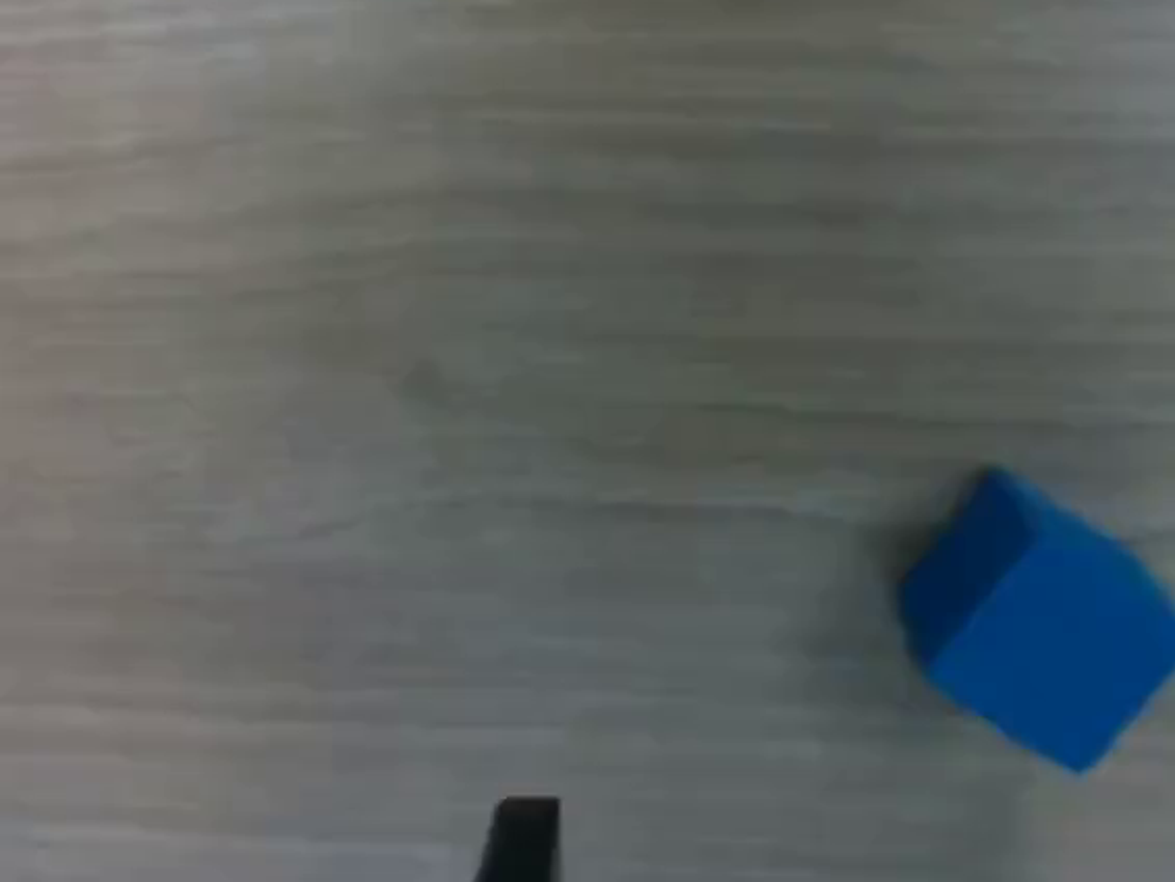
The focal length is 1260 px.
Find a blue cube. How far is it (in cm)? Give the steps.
Location: (1041, 623)
Edge pixels: (936, 543), (1145, 704)
Span in the image = sqrt((1145 - 936)**2 + (704 - 543)**2) = 264 px
Actual span ~ 3.4 cm
Depth = focal length * actual span / span in the image = 1260 * 3.4 / 264 = 16.2 cm
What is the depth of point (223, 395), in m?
0.184
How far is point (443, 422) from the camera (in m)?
0.184
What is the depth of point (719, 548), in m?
0.186
